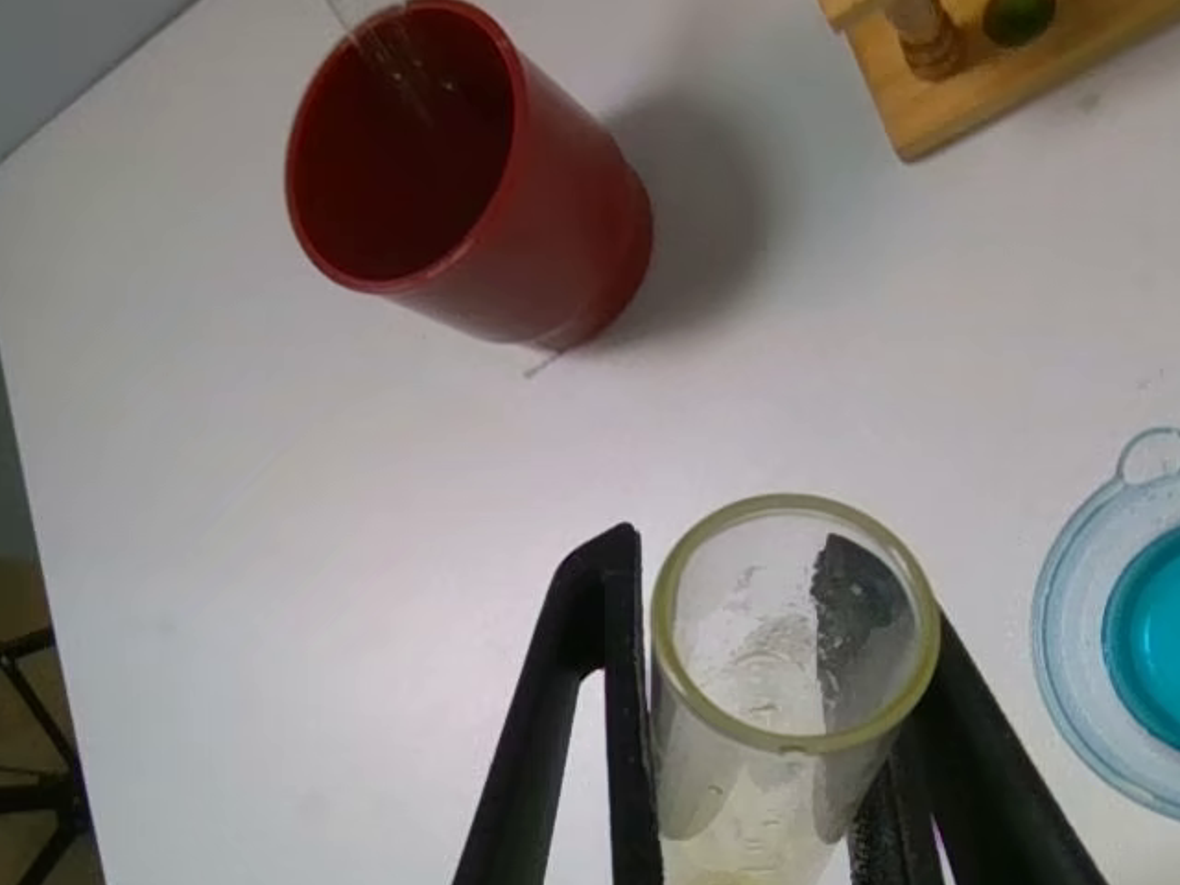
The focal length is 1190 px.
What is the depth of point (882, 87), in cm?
34.6
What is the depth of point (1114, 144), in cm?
32.6
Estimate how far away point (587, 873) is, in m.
0.384
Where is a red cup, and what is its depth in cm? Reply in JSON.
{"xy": [502, 194], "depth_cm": 30.4}
